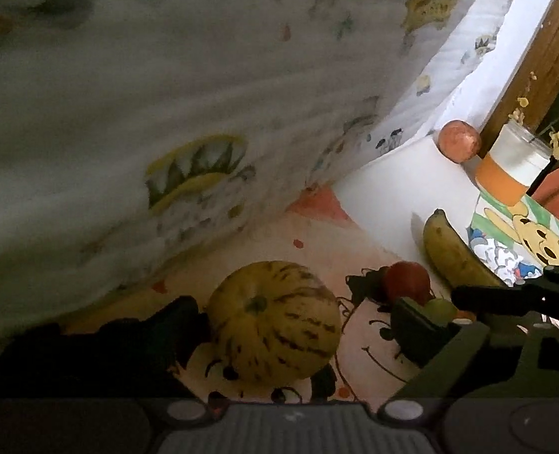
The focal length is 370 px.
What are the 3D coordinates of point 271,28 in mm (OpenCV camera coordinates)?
(-2, -49, 82)

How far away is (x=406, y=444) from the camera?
50mm

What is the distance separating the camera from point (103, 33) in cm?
5.2

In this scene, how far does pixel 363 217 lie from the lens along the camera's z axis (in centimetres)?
28.2

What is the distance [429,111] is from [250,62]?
0.812 feet

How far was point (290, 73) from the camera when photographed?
0.335 feet

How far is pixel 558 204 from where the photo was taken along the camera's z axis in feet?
2.098

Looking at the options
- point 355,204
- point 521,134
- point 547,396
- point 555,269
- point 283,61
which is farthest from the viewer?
point 521,134

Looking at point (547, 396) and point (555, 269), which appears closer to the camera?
point (547, 396)

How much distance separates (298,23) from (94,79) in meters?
0.057

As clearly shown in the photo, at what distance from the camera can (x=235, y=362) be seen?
134 millimetres

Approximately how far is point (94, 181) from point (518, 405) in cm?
9.5

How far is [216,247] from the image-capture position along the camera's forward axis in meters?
0.158

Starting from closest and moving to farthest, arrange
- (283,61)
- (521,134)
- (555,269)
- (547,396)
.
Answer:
(547,396) < (283,61) < (555,269) < (521,134)

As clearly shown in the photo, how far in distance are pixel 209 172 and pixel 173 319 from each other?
5.2 centimetres

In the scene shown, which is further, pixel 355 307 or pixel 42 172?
pixel 355 307

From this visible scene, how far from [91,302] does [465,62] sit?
0.318 meters

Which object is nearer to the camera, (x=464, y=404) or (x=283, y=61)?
(x=464, y=404)

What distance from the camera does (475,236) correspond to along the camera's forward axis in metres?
0.333

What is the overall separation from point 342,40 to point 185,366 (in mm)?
138

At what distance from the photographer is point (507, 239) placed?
371 mm

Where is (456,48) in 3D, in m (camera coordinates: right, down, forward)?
(0.142, -0.144, 0.250)

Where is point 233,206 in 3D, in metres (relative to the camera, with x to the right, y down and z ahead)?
(-0.017, -0.007, 0.134)
